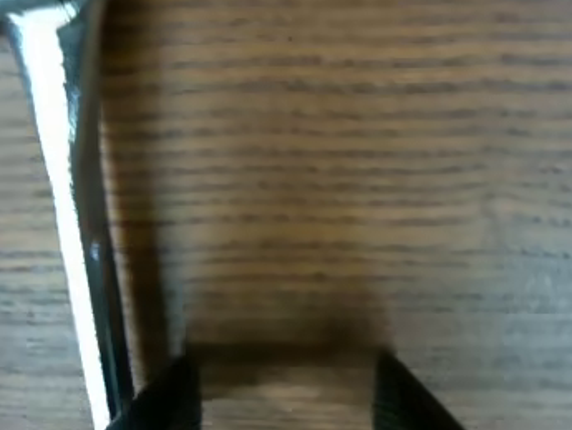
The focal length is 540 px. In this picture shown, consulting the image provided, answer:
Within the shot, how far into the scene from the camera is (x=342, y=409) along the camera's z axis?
0.330ft

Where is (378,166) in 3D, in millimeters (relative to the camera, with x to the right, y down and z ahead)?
(14, -7, 81)

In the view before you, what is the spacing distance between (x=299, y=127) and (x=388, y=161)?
0.015 metres

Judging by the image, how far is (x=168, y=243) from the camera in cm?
8.8

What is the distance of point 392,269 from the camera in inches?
3.48

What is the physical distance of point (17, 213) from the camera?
0.087m

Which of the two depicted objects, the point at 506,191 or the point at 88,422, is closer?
the point at 506,191

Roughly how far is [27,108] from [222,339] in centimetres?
4.9

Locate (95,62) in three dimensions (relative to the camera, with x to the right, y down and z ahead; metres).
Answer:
(-0.025, -0.020, 0.070)

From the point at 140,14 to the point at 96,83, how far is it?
0.011 metres

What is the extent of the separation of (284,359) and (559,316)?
4.7 centimetres

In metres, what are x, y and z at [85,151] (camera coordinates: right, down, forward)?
(-0.028, -0.009, 0.075)

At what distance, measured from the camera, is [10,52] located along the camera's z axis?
76 mm

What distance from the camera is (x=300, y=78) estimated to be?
7.6 cm

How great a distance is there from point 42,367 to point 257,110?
63 millimetres

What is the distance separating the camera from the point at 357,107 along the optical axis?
0.255ft

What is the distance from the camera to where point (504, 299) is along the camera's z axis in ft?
0.296

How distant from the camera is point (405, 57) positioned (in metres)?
0.074

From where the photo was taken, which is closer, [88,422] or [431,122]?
[431,122]

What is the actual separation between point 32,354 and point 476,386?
0.080 m
